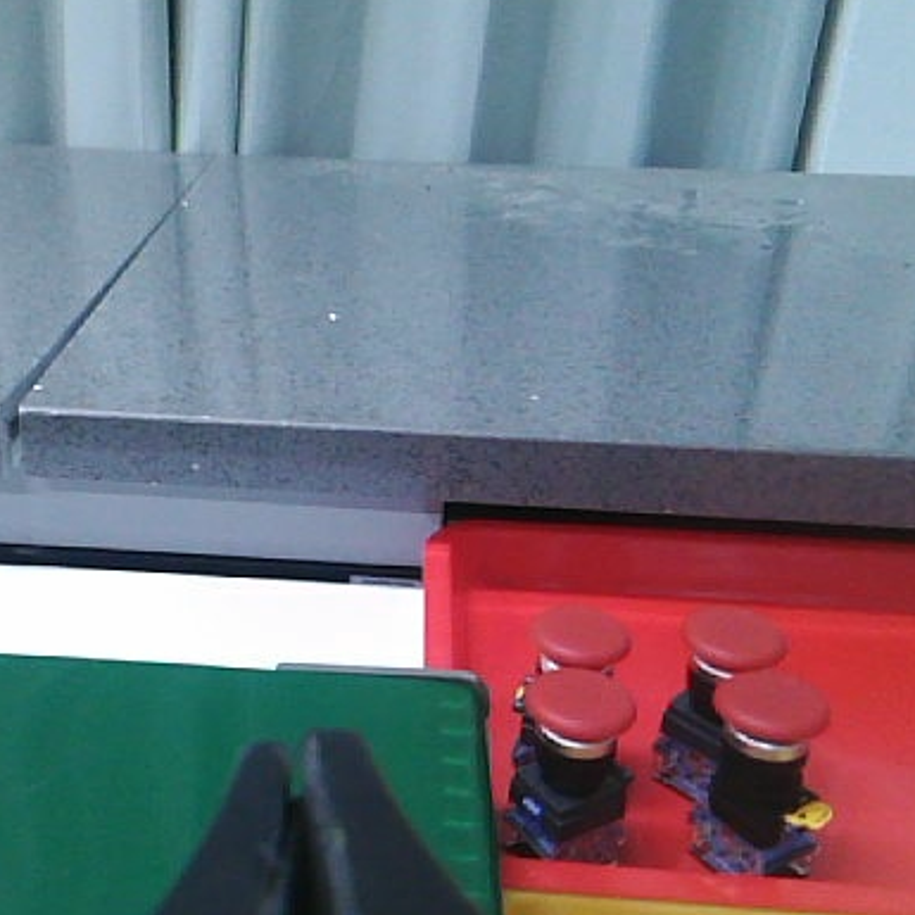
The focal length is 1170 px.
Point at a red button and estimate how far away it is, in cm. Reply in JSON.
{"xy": [578, 704], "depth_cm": 41.1}
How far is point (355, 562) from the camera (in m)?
0.633
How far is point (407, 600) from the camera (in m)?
0.612
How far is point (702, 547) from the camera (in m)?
0.591
